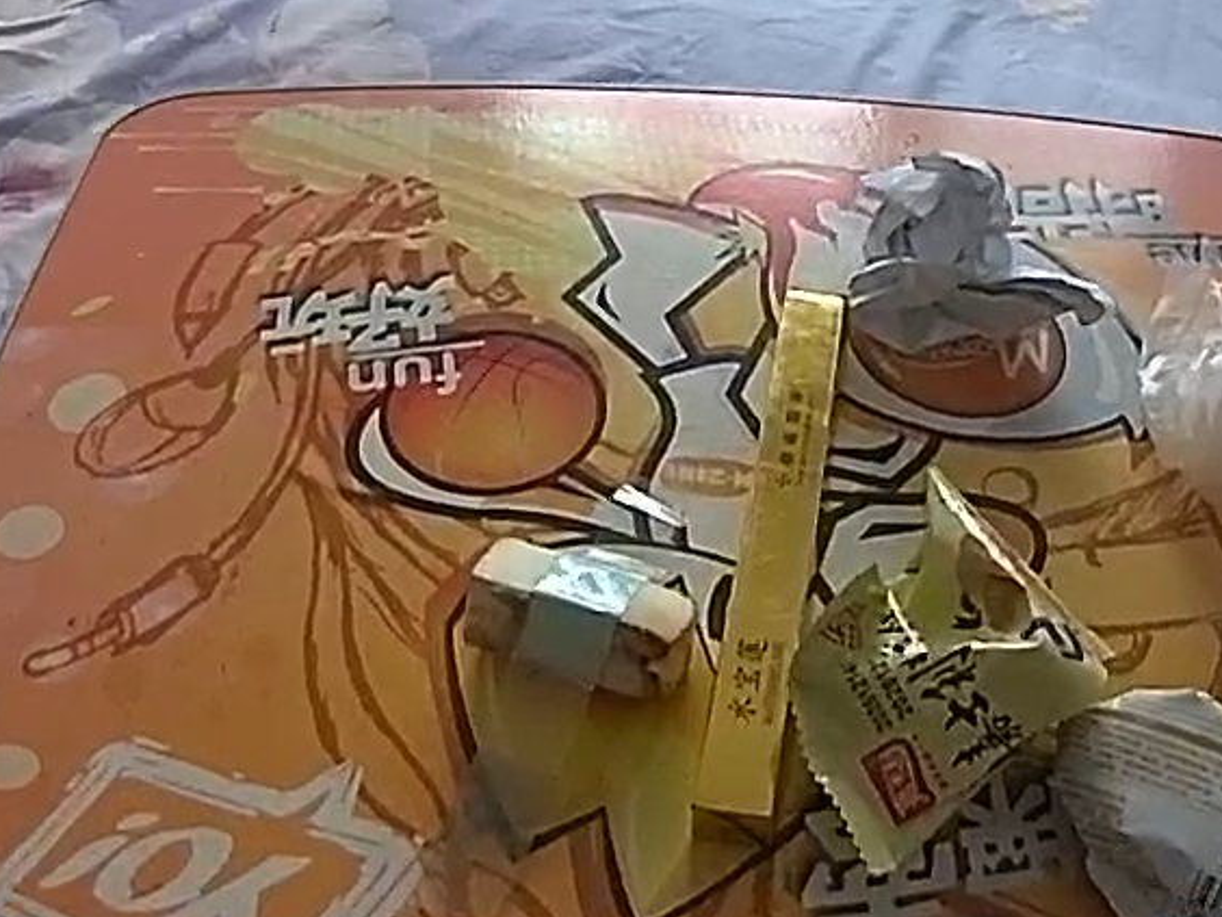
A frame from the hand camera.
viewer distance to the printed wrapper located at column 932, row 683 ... 25.9 cm
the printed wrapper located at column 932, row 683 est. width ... 6.2 cm
